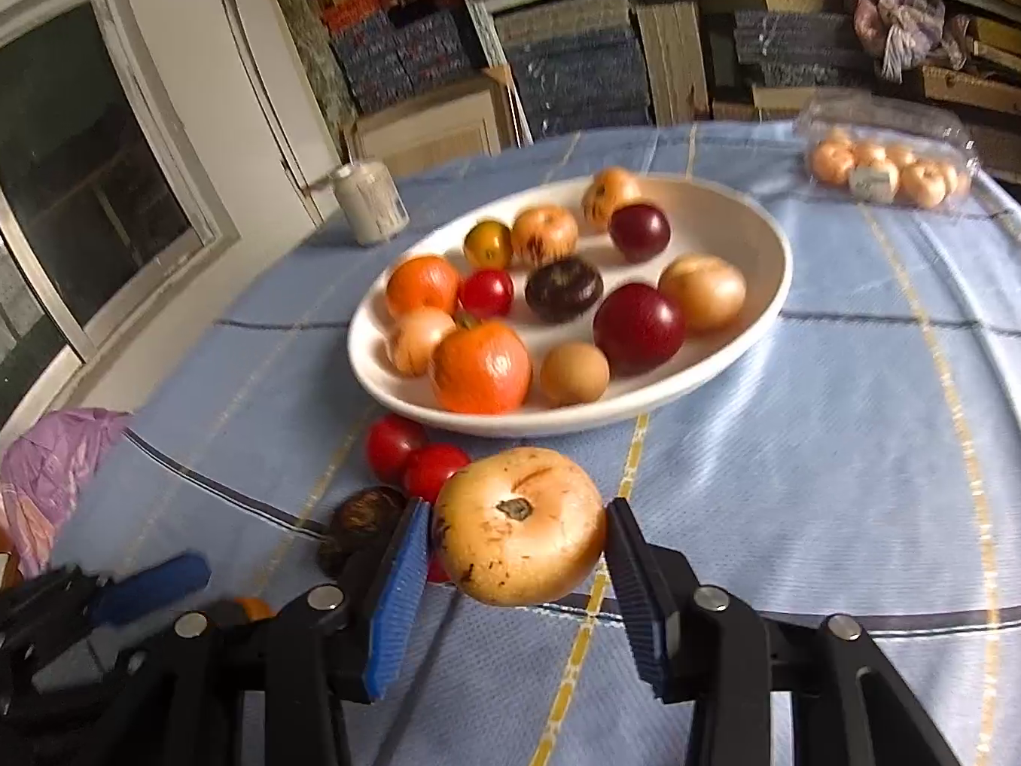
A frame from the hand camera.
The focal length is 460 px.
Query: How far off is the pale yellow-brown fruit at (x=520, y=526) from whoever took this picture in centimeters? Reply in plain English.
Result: Its depth is about 10.8 cm.
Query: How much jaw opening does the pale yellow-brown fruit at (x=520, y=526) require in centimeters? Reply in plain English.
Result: Something like 4.3 cm.
